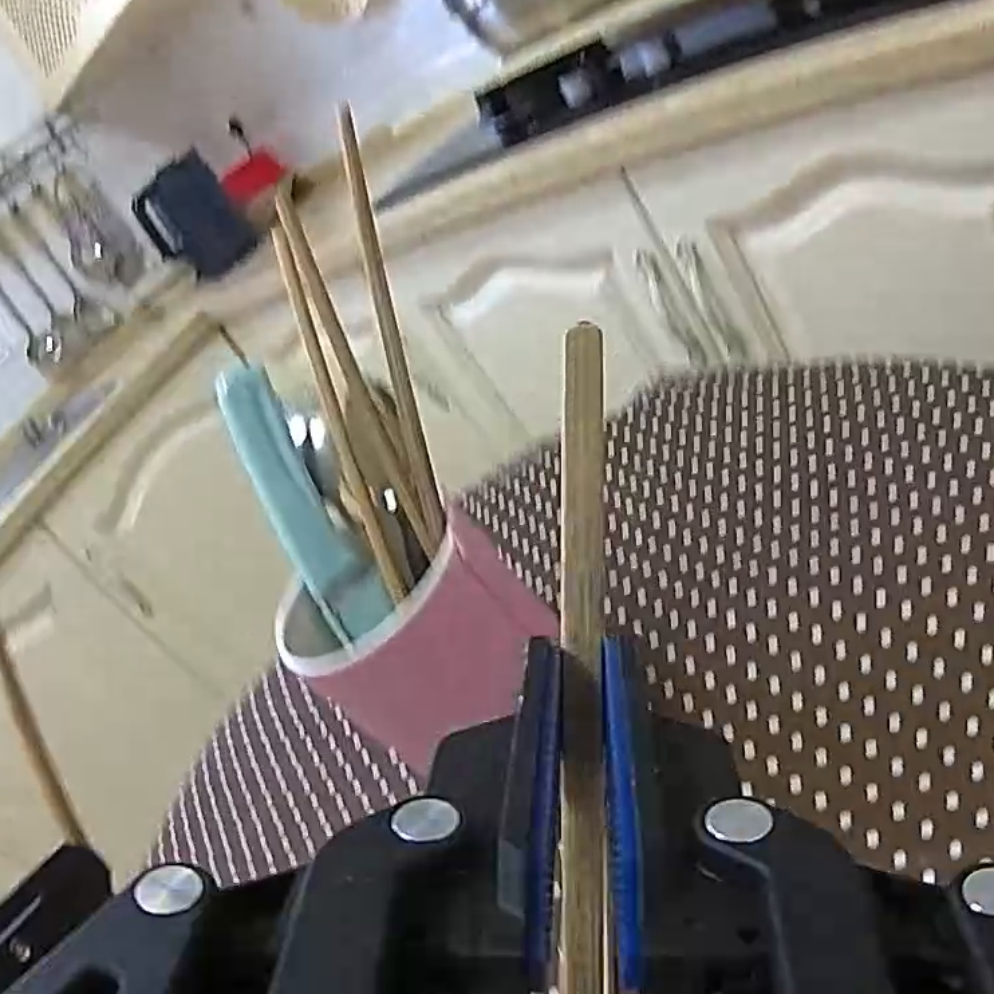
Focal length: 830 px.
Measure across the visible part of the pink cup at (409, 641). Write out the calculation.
Physical size ≈ 7.5 cm
Edge pixels: (336, 708), (501, 559)
Size in the image = √((501 − 336)² + (708 − 559)²) = 222 px
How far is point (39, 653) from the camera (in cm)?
96.7
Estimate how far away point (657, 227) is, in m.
0.753
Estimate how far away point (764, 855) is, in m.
0.072
